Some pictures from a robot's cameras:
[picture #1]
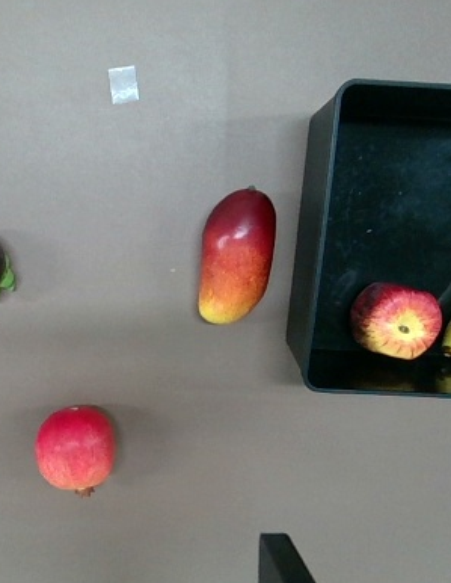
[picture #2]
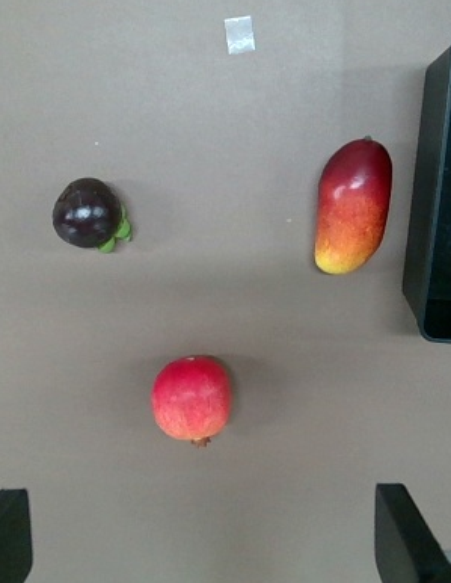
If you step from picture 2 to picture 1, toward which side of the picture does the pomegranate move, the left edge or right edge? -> left edge
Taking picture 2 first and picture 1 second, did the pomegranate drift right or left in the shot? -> left
